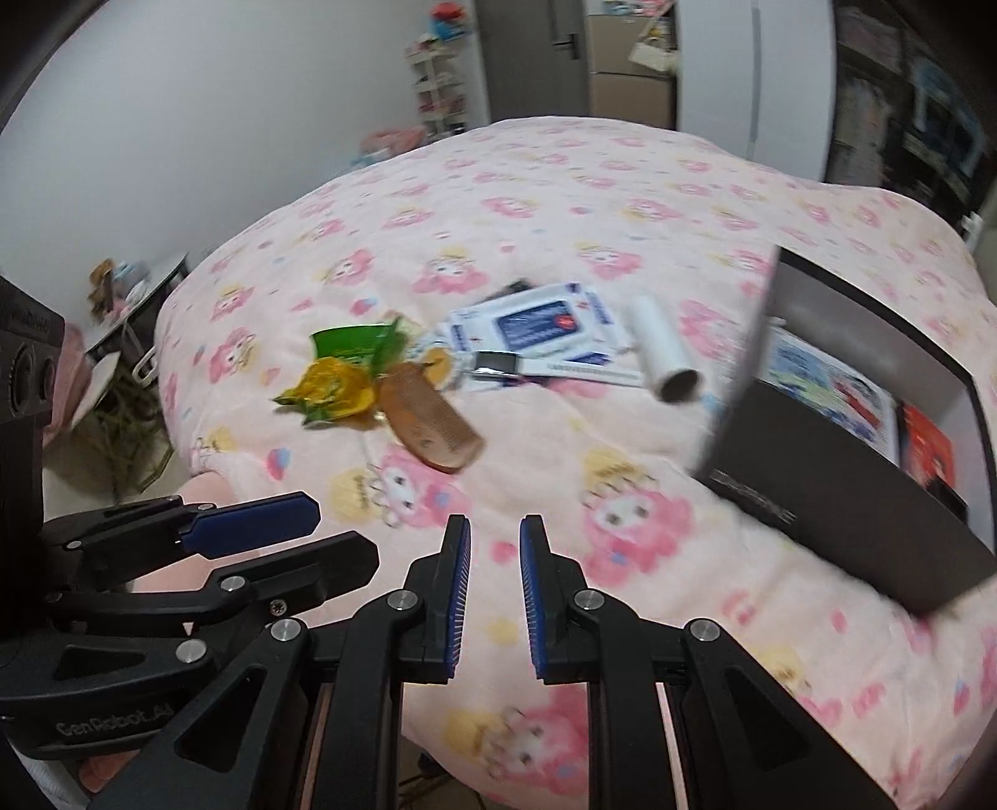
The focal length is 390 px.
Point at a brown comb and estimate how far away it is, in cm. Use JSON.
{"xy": [417, 412], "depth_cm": 31.1}
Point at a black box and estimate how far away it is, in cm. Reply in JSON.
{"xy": [784, 462], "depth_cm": 18.8}
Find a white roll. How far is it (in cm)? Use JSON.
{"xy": [670, 372], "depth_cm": 27.7}
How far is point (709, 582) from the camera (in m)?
0.20
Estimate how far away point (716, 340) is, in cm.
32.8
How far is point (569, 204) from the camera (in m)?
0.55
